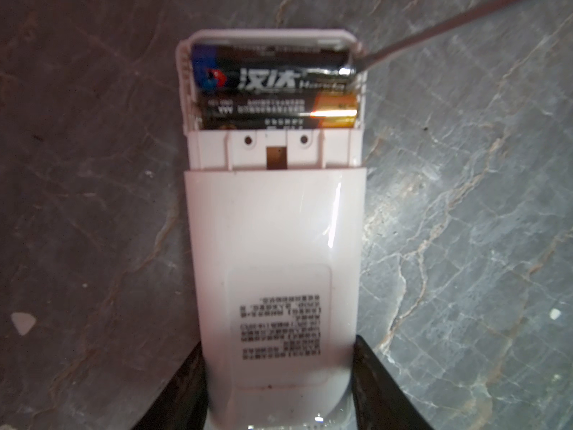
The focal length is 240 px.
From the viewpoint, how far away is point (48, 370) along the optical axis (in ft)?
0.305

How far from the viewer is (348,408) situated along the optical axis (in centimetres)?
9.0

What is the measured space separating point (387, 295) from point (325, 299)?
0.117 ft

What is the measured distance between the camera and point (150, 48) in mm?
76

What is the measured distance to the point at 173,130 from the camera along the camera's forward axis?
8.1cm

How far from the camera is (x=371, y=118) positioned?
0.086 metres

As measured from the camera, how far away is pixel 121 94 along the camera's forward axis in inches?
3.05

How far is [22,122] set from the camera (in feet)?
0.251

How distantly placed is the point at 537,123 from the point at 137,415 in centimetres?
19.1

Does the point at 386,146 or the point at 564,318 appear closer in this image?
the point at 386,146

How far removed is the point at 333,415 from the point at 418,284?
0.056 metres

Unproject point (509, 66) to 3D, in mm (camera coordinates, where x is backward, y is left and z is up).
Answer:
(-87, -79, 49)

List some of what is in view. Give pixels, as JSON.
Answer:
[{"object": "remote control", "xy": [275, 238]}]

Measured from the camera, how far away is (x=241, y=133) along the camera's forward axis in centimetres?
6.9

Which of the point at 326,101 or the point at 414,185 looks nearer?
the point at 326,101

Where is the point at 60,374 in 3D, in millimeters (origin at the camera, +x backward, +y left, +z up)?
(-94, 90, -60)

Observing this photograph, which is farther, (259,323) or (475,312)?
(475,312)

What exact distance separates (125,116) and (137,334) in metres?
0.076
